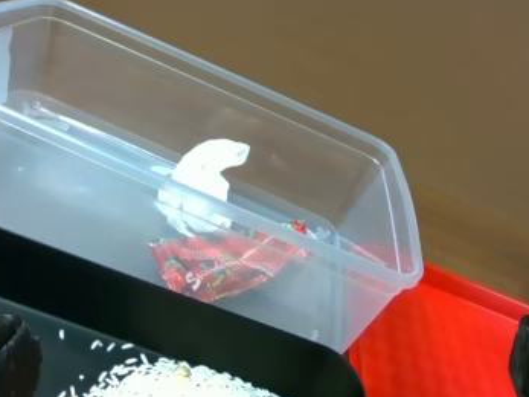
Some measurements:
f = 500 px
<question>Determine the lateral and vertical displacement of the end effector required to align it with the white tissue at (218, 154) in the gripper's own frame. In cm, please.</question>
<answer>left by 4.4 and down by 8.7</answer>
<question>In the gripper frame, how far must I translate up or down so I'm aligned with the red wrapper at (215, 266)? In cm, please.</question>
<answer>down by 9.9</answer>
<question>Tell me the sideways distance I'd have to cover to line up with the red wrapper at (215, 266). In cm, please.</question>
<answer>left by 3.3</answer>
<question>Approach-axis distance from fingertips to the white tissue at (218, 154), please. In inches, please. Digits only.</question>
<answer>10.8</answer>
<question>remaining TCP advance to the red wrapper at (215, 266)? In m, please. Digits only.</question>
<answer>0.153</answer>
